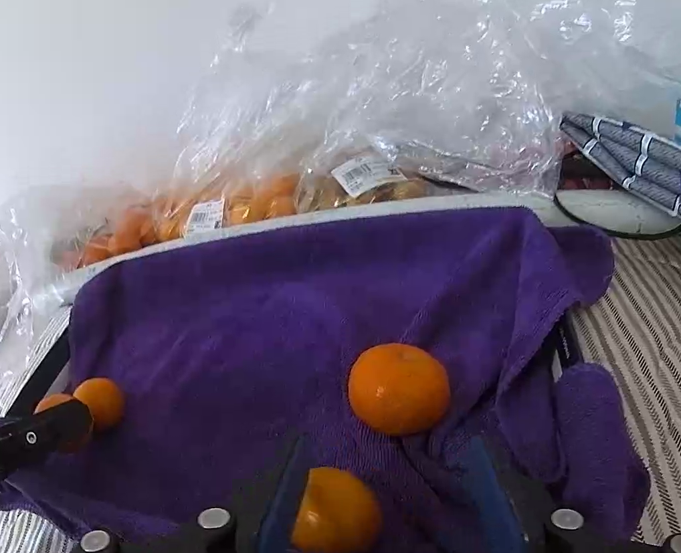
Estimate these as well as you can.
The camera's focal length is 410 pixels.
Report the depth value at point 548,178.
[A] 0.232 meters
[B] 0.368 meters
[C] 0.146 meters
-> A
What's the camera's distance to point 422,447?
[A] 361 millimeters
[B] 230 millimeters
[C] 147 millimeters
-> C
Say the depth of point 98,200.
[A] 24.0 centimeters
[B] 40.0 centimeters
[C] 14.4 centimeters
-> B
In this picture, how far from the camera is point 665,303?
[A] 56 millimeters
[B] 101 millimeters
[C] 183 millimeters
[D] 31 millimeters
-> C
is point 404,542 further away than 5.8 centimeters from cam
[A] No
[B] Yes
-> B
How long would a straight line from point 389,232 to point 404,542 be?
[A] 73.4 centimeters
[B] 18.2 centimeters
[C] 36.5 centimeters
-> B
